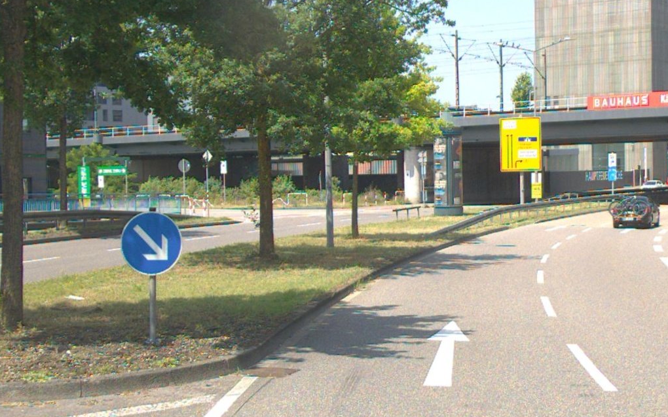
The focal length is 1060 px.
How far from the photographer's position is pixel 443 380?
9.54 metres

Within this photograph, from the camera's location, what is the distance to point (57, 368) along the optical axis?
9075mm

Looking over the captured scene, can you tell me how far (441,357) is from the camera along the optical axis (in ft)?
35.2

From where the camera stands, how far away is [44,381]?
875cm

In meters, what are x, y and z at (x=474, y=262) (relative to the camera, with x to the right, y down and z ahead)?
(3.48, 1.30, 26.10)

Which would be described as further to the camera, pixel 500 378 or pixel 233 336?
pixel 233 336

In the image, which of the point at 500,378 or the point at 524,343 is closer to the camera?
the point at 500,378

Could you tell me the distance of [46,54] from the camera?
1357cm

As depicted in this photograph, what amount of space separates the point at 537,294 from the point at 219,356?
30.8ft

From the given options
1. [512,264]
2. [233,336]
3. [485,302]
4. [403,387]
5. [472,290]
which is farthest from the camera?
[512,264]

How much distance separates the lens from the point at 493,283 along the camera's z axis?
2022 cm

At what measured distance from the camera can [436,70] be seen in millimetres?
35850

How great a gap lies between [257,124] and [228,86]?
4.09 m

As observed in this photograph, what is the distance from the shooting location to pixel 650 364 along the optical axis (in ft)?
34.4

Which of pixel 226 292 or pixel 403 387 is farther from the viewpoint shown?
pixel 226 292

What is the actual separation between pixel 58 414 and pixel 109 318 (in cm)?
555

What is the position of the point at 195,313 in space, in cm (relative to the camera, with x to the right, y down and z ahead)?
(-178, 130, 1392)

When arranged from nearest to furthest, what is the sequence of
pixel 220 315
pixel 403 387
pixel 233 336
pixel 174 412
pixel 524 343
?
pixel 174 412, pixel 403 387, pixel 233 336, pixel 524 343, pixel 220 315

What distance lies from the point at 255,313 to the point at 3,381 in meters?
5.17

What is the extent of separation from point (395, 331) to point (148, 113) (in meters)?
4.01

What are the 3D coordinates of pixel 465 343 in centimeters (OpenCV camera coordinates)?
(149, 147, 1198)

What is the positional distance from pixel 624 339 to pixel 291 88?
12.8 m

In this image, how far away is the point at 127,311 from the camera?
14751 millimetres
